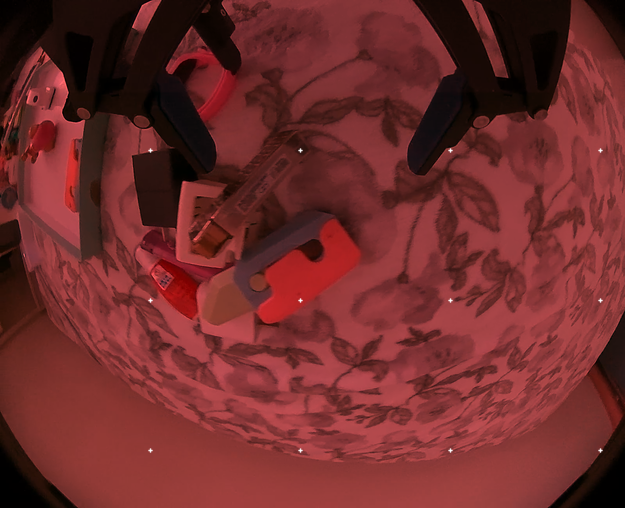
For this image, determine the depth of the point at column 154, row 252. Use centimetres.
About 15.1cm.

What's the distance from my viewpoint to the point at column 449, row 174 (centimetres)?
About 13.2cm.

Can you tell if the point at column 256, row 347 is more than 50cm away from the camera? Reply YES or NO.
NO

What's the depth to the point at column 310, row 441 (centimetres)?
24.2cm from the camera.

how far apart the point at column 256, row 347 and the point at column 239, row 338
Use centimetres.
About 3.9cm, straight-line.

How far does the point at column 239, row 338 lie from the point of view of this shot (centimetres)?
Close to 15.6cm.

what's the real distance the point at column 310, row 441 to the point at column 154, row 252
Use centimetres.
Best guess: 30.4cm.

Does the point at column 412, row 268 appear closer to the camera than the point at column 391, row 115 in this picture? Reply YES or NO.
NO

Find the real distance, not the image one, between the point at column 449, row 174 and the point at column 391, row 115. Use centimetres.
Straight line: 5.2cm.

